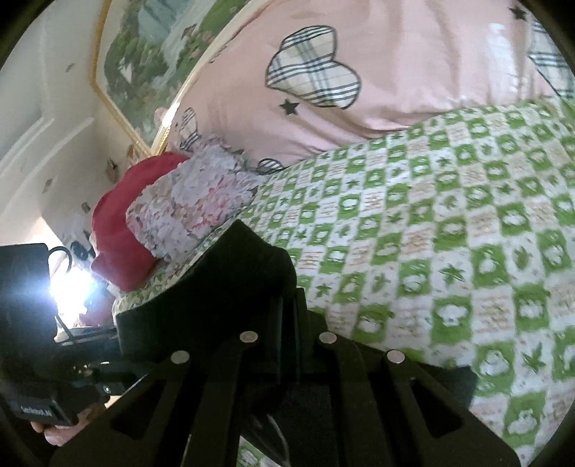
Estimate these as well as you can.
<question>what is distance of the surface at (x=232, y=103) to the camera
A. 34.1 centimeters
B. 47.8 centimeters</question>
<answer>B</answer>
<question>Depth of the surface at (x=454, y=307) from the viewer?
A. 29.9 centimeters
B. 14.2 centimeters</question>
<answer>B</answer>
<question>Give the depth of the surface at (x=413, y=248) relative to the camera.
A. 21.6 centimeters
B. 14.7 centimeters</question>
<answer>A</answer>
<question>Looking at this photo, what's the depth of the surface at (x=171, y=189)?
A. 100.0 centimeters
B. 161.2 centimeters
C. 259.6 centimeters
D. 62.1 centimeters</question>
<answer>D</answer>
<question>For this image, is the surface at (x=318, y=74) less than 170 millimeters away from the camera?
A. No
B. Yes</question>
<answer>A</answer>
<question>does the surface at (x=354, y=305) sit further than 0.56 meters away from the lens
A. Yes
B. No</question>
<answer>B</answer>
